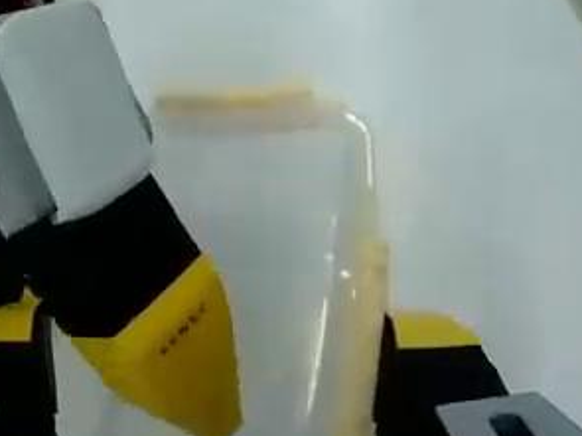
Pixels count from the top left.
Q: Can you tell how far the point at (212, 139) is from the camera? Answer in a sentence.
A: From where the picture was taken, the point at (212, 139) is about 0.238 m away.
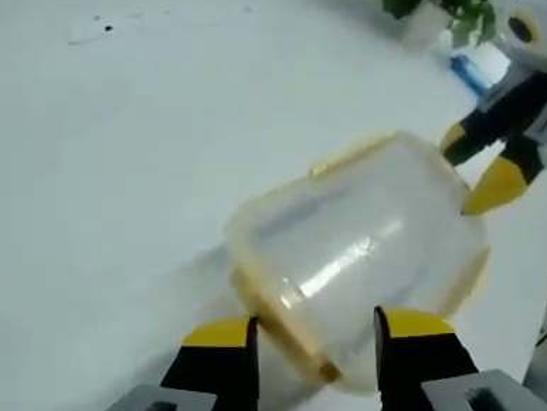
Q: Can you tell how far the point at (132, 237) is from the camera? Answer in a sentence.
A: From where the picture was taken, the point at (132, 237) is about 0.180 m away.
